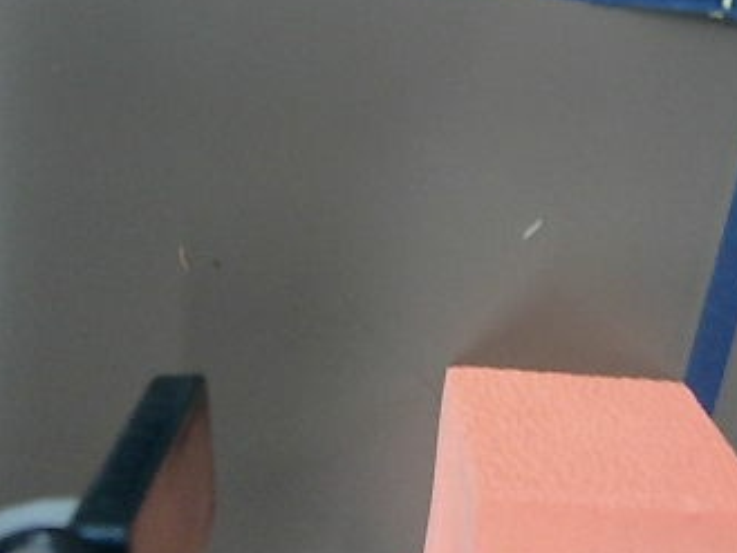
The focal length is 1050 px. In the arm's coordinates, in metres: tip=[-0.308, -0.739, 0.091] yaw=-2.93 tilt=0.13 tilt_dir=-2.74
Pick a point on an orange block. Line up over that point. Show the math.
Orange block: at (599, 547)
Spot straight below the gripper: (456, 242)
Offset right in the picture ≈ 0.020 m
Offset up in the picture ≈ -0.045 m
Picture right, in the arm's axes = (cos(yaw), sin(yaw)) = (cos(-2.93), sin(-2.93)) = (-0.978, -0.210)
Picture up, in the arm's axes = (-sin(yaw), cos(yaw)) = (0.210, -0.978)
Move = offset right * picture right + offset up * picture up = 0.020 * (-0.978, -0.210) + (-0.045) * (0.210, -0.978) = (-0.029, 0.040) m
Target = tip + move = (-0.308, -0.739) + (-0.029, 0.040) = (-0.337, -0.699) m
Distance to move = sqrt((-0.029)^2 + 0.040^2) = 0.049 m
Lined up already (within 0.02 m)? 0.049 >= 0.02, so no
